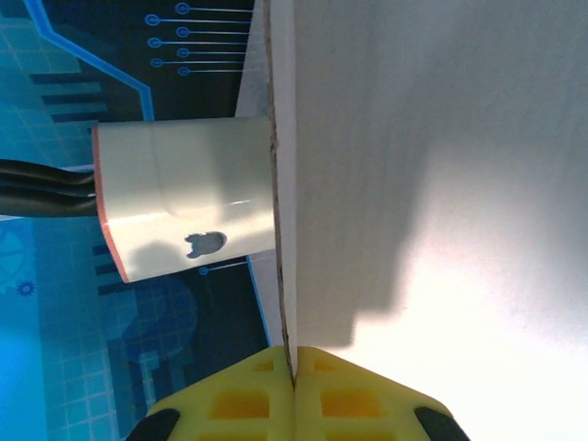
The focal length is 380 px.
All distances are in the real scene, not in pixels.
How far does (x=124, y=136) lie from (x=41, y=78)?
296mm

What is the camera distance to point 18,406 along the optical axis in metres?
0.638

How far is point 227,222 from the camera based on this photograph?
0.361m

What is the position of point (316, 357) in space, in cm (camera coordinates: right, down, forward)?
(0.5, 3.0, 8.2)

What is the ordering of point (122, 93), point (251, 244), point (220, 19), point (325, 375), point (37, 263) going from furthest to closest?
point (37, 263)
point (122, 93)
point (220, 19)
point (251, 244)
point (325, 375)

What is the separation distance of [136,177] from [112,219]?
4.2 cm

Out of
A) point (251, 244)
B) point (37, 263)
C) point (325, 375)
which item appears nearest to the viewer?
point (325, 375)

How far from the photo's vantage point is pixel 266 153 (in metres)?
0.377

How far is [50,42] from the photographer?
48.3 cm

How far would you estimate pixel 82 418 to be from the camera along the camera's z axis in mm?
654

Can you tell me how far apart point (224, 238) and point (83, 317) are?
19.81 inches

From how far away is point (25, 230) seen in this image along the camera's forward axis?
75.0 centimetres

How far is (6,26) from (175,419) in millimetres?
573

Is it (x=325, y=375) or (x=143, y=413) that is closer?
(x=325, y=375)

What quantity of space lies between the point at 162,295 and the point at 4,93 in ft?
1.418

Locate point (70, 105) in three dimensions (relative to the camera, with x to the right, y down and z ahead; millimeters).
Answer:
(-350, -180, 587)

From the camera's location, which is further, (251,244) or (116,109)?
(116,109)

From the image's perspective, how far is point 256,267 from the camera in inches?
29.09

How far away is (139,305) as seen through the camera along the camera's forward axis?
74.9cm

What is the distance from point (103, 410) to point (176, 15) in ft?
2.166

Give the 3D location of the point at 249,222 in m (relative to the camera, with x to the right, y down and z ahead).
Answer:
(-0.044, 0.002, 0.373)

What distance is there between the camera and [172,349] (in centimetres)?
73.4

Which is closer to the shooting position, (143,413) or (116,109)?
(116,109)
